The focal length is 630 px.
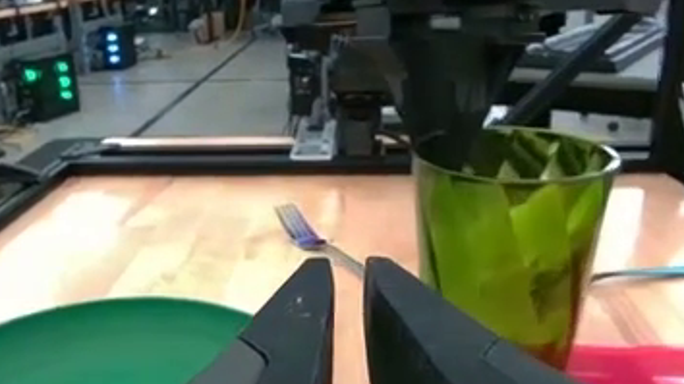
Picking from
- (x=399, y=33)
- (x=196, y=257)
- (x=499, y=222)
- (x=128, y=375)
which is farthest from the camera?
(x=196, y=257)

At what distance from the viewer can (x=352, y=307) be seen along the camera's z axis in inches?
18.44

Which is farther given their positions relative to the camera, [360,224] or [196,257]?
[360,224]

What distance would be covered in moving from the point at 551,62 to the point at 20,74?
4058 mm

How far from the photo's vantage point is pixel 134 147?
0.824m

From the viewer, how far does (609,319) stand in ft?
1.479

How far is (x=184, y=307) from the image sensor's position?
39.8 cm

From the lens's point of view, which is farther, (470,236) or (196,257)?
(196,257)

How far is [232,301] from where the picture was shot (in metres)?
0.480

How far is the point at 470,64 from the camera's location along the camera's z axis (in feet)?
0.988

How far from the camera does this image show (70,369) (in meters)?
0.369

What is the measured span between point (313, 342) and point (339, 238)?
514mm

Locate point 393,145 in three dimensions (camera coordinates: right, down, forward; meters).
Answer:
(0.062, -0.058, 0.792)

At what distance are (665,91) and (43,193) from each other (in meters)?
0.711

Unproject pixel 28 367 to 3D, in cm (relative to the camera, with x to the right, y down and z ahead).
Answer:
(-18.9, 10.6, 36.2)

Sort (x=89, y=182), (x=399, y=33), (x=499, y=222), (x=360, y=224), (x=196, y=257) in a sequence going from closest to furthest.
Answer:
1. (x=499, y=222)
2. (x=399, y=33)
3. (x=196, y=257)
4. (x=360, y=224)
5. (x=89, y=182)

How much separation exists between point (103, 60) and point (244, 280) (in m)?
5.019

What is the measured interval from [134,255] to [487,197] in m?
0.389

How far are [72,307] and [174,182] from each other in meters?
0.366

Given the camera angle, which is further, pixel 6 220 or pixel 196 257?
pixel 6 220

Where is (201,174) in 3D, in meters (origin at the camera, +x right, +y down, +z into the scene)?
(-0.174, -0.022, 0.762)

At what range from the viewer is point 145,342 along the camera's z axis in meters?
0.387

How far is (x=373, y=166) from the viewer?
2.468 feet
